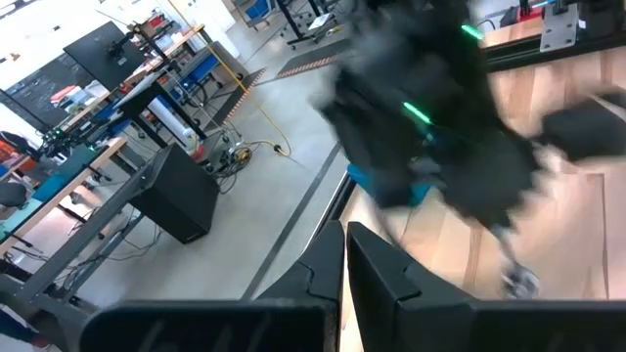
Operator: What's the depth of pixel x=84, y=271 in this frame?
Robot: about 2.5 meters
Operator: i need the depth for pixel x=34, y=298
Robot: about 2.2 meters
Operator: how far between pixel x=532, y=246 and pixel x=453, y=270
Robot: about 0.1 meters
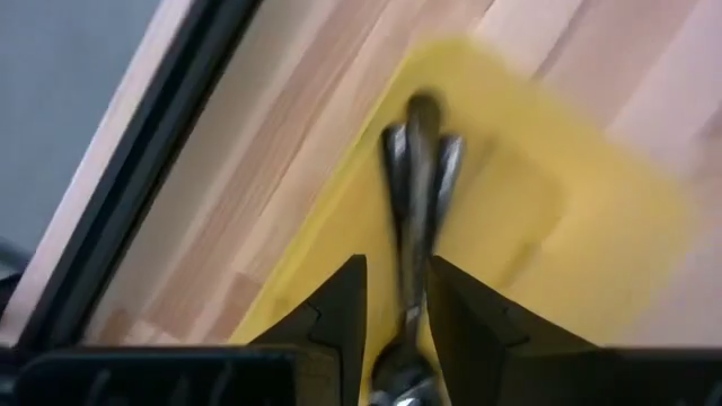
Operator: What's the depth of pixel x=327, y=206 in this frame?
Robot: about 0.2 meters
Operator: i need the depth for pixel x=411, y=276
Robot: about 0.2 meters
Operator: how far between pixel x=327, y=206 and pixel x=449, y=59
Robot: about 0.1 meters
